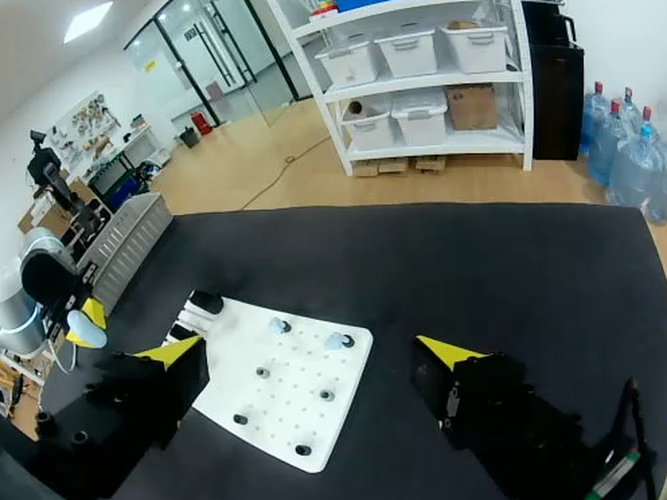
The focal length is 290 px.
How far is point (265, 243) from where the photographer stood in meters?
0.445

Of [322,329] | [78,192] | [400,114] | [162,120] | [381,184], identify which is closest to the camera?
[322,329]

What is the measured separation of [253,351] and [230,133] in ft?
12.177

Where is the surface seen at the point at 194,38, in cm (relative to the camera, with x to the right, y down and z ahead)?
(-189.5, -293.9, 276.9)

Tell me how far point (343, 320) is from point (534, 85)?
1.529 metres

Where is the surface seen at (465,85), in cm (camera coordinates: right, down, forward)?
(73.4, -88.8, 123.8)

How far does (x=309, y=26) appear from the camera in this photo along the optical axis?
1.085m

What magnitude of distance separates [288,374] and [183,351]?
21.8 cm

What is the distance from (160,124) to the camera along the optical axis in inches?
144.94

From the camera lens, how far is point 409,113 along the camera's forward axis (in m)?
1.350

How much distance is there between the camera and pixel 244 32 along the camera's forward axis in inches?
103.11

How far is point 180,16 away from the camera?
246.0cm

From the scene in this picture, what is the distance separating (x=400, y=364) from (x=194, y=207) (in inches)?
99.03

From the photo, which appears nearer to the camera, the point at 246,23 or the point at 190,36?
the point at 246,23

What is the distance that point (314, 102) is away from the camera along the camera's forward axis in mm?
3067

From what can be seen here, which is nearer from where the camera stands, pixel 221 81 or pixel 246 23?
pixel 246 23

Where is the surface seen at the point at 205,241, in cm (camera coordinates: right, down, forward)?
(-25.0, -1.6, 51.6)

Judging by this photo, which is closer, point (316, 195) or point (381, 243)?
point (381, 243)

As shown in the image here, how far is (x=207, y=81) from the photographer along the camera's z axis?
3366mm

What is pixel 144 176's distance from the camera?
10.688 feet

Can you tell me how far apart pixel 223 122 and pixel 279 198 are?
2.877 metres

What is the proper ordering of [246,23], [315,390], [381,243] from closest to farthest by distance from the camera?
1. [315,390]
2. [381,243]
3. [246,23]

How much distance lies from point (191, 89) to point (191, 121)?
23.07 inches
